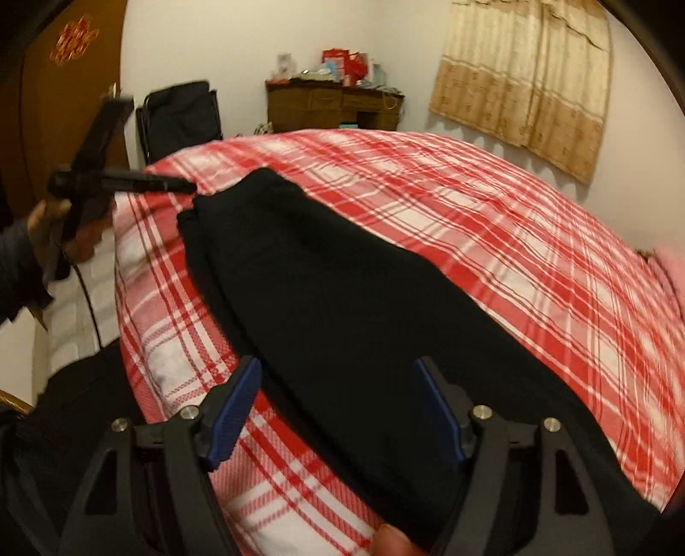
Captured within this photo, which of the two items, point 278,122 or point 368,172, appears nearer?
point 368,172

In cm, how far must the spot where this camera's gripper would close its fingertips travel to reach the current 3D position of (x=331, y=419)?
4.7

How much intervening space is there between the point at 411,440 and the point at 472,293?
6.26 inches

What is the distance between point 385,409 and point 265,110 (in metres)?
2.39

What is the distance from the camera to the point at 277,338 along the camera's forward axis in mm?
184

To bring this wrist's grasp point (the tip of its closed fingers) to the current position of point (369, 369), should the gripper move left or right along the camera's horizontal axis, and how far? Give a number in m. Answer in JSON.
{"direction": "right", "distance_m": 0.023}

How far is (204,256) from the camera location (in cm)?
23.8

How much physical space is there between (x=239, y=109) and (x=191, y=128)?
1.619ft

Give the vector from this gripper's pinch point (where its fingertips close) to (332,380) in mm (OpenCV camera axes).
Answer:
(-2, 21, 36)

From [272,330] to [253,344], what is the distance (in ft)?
0.06

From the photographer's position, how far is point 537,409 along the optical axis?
5.29 inches

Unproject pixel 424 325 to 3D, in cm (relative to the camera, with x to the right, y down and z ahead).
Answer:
(6.7, 2.5, 18.6)

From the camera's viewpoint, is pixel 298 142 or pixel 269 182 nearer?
pixel 269 182

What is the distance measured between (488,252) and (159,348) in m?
0.38

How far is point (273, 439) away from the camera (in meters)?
0.15

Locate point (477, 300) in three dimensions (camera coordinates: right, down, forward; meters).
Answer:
(0.139, 0.008, 0.228)

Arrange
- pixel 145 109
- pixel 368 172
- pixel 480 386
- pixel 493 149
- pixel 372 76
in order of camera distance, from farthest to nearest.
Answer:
1. pixel 372 76
2. pixel 493 149
3. pixel 145 109
4. pixel 368 172
5. pixel 480 386

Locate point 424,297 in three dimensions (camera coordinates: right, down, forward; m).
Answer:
(0.071, 0.004, 0.197)

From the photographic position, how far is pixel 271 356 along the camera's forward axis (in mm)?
176

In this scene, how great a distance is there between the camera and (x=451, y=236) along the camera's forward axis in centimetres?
30.6

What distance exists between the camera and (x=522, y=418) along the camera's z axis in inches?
5.18

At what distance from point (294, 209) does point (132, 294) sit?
0.20 m

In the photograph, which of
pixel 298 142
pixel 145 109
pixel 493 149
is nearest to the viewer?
pixel 298 142

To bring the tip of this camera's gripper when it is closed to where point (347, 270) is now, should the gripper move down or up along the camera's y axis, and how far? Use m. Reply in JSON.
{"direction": "up", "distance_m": 0.055}

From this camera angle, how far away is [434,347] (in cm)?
17.3

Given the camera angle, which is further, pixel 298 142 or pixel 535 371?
pixel 298 142

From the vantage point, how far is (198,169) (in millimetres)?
358
